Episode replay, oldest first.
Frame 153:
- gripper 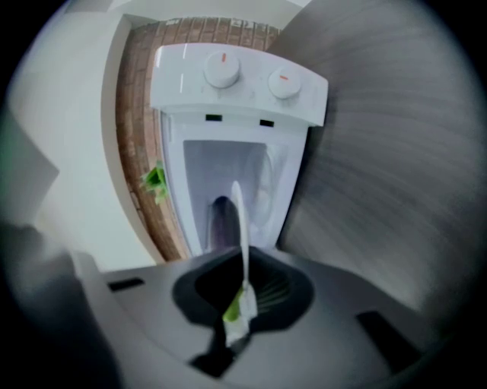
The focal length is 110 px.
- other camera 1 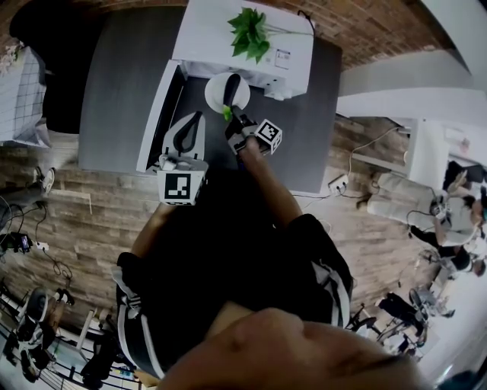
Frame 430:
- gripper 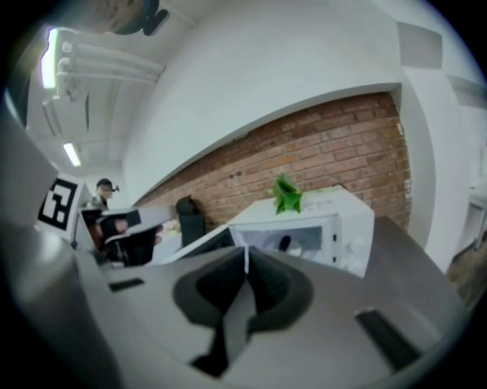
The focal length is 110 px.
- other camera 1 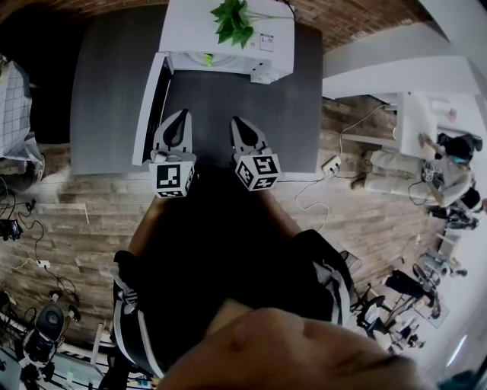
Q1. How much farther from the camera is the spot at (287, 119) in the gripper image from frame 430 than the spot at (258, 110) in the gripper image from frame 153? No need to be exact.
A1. 42cm.

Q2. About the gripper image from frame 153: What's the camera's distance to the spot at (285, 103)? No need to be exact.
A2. 12cm.

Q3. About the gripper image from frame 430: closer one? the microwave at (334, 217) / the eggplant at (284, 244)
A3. The microwave.

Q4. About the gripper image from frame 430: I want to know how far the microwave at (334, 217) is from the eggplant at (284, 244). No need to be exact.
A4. 26cm.

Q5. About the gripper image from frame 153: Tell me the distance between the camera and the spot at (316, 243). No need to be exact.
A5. 18cm.

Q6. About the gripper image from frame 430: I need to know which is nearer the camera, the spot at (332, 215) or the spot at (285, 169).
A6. The spot at (332, 215).

